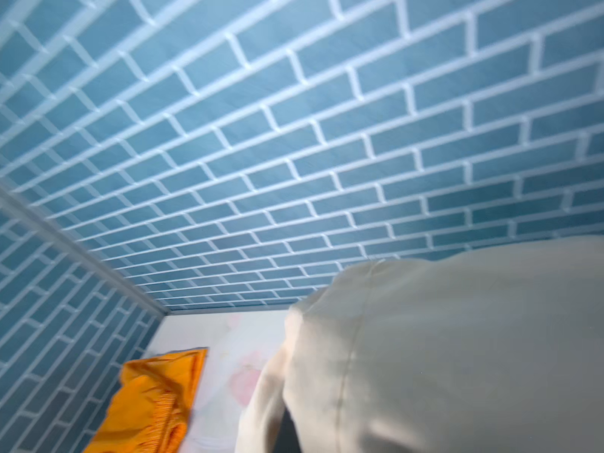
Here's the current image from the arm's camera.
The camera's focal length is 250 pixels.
which farther point column 188, row 341 or point column 281, row 145: Point column 188, row 341
point column 143, row 409 distance from lens: 62 centimetres
viewer distance to point column 150, row 319: 91 centimetres
point column 422, row 138 range from camera: 34 centimetres
lens-to-point column 114, row 332 distance: 80 centimetres
point column 228, row 351 distance from viewpoint: 69 centimetres
point column 114, row 332 to point column 143, row 409 straight line: 29 centimetres
